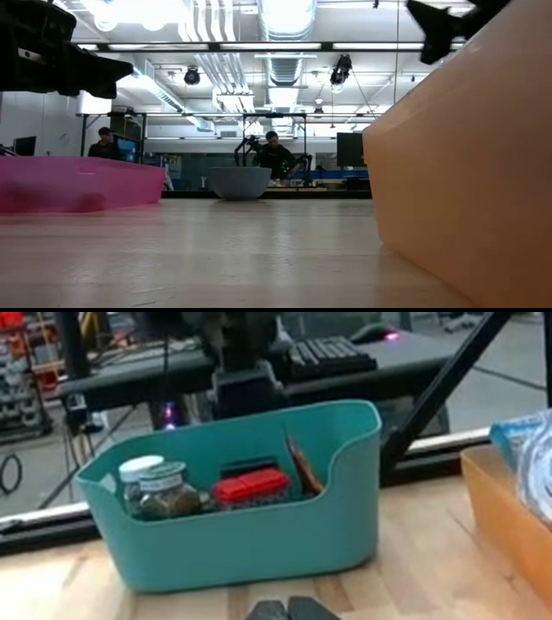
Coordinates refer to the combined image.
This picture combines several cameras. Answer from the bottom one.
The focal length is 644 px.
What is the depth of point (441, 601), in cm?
47.8
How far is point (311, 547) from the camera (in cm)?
54.1
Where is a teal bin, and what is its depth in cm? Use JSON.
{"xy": [238, 528], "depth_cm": 54.0}
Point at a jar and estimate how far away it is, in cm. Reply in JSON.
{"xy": [161, 492], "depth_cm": 57.2}
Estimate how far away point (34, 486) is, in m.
4.980
